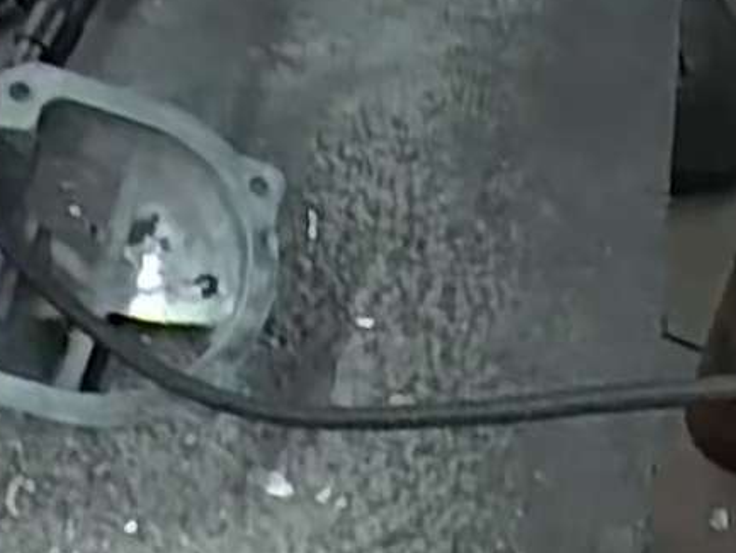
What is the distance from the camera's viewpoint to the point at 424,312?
0.368 metres

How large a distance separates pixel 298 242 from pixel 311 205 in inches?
0.58

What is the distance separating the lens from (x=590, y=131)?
0.409 m

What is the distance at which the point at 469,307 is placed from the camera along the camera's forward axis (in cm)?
37.0

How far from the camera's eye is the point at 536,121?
41.2 centimetres

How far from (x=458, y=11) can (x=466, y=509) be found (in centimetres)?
18.6

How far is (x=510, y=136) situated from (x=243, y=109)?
0.081 metres

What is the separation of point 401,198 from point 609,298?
6.7cm

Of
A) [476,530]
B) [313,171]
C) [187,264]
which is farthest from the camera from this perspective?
[313,171]

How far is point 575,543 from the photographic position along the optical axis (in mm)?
325

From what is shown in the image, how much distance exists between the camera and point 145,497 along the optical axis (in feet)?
1.088

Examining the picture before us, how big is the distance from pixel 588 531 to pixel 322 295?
99mm

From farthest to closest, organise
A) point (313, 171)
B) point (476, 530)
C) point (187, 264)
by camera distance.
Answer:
point (313, 171)
point (187, 264)
point (476, 530)

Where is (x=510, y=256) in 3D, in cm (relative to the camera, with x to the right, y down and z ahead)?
(4.0, -0.6, 38.0)

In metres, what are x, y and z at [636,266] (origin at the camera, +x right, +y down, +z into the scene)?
(0.077, -0.003, 0.386)

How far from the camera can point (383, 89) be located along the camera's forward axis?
42.3 centimetres

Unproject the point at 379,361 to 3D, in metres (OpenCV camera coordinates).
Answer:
(0.003, 0.022, 0.357)

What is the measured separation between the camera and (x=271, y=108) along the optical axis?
1.363 ft

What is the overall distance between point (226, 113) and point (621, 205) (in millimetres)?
121

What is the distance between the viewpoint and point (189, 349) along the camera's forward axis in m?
0.360

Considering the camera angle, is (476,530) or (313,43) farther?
(313,43)

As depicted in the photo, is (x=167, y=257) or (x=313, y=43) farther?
(x=313, y=43)
